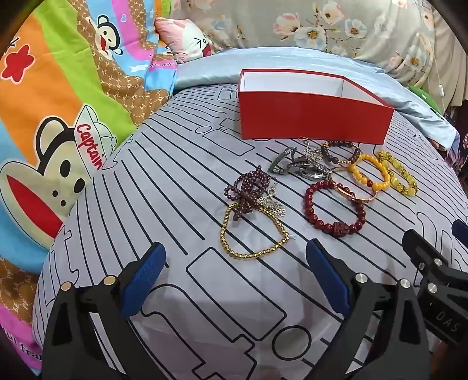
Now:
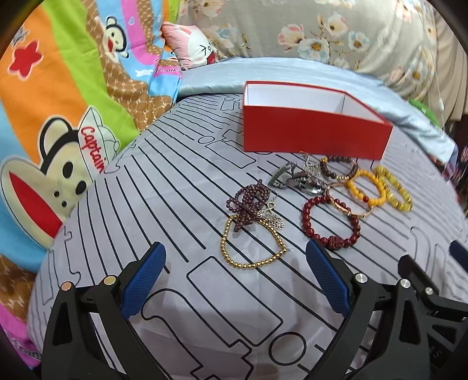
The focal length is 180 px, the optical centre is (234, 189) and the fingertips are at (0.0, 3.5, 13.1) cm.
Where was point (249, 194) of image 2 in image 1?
[248, 181]
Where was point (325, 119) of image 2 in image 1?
[324, 103]
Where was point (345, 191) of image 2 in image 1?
[347, 176]
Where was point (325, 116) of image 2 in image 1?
[324, 100]
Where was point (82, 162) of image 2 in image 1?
[80, 160]
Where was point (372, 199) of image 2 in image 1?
[376, 184]
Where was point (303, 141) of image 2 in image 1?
[303, 126]
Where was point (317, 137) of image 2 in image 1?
[317, 121]
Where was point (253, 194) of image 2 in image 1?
[252, 181]
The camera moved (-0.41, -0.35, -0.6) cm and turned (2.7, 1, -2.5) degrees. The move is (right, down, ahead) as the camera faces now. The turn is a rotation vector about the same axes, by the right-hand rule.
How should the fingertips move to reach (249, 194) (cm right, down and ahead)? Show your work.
In image 1: (248, 181)
Lens distortion: small
With the camera's turn undone = (248, 181) rotated by (-2.7, -1, 2.5) degrees = (245, 190)
Disparity in x = 245 − 249 = -4 px, too small to triangulate
Estimated depth ≈ 17.2 cm
Right of the camera = (x − centre x) × depth ÷ focal length = (249 − 234) × 17.2 ÷ 180 = 1.4 cm
Down from the camera = (y − centre y) × depth ÷ focal length = (194 − 189) × 17.2 ÷ 180 = 0.5 cm
From the fingertips = (right, down, depth) − fingertips = (1.4, 0.5, 17.2) − (0.0, 3.5, 13.1) = (1.4, -3.0, 4.1) cm
Is that point where the fingertips would close? no
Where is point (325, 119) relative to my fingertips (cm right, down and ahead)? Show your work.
In image 1: (324, 103)
Lens distortion: too large to triangulate
Estimated depth ≈ 19.1 cm
Right of the camera ≈ 11.3 cm
Down from the camera ≈ -8.7 cm
From the fingertips = (right, down, depth) − fingertips = (11.3, -8.7, 19.1) − (0.0, 3.5, 13.1) = (11.3, -12.2, 6.0) cm
Is that point where the fingertips would close? no
